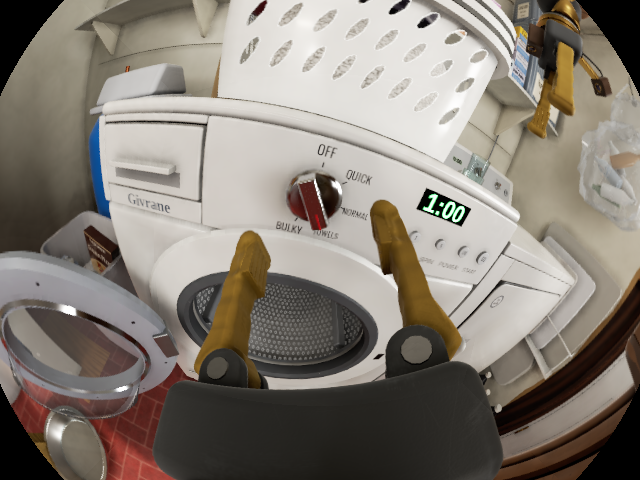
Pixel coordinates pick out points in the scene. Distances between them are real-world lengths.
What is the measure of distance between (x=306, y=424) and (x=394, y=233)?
0.089m

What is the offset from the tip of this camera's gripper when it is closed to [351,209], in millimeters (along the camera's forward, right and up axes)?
(104, 38, 32)

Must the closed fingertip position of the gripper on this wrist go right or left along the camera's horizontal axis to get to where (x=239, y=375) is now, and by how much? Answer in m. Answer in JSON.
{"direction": "left", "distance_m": 0.024}

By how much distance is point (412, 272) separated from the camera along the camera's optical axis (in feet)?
0.252

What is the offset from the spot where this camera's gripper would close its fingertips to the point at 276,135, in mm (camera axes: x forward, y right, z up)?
(57, -42, 103)

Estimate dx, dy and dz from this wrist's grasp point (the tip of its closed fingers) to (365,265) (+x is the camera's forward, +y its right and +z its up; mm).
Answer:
(142, 63, -37)

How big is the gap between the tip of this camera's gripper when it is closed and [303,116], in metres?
0.131

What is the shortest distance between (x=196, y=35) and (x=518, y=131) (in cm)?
193.5

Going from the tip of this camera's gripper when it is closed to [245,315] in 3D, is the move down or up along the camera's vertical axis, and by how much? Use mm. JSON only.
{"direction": "down", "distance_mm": 39}

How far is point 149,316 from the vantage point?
0.873 feet

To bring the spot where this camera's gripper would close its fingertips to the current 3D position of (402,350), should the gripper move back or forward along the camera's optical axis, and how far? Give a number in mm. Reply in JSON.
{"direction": "back", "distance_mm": 86}

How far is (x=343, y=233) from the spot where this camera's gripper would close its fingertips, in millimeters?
126

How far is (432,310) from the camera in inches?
2.37

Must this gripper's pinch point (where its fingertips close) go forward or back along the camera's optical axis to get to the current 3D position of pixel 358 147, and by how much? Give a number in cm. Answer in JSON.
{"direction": "forward", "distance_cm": 6.7}

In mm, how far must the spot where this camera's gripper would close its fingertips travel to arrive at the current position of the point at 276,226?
127

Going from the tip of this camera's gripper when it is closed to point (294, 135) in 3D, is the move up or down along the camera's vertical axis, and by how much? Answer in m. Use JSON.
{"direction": "up", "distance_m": 0.102}

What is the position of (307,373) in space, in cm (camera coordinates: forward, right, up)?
(51.8, -3.6, -38.0)

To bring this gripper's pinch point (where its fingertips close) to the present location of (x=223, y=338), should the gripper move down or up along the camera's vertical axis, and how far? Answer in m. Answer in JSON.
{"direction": "down", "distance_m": 0.042}

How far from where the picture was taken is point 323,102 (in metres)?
0.225
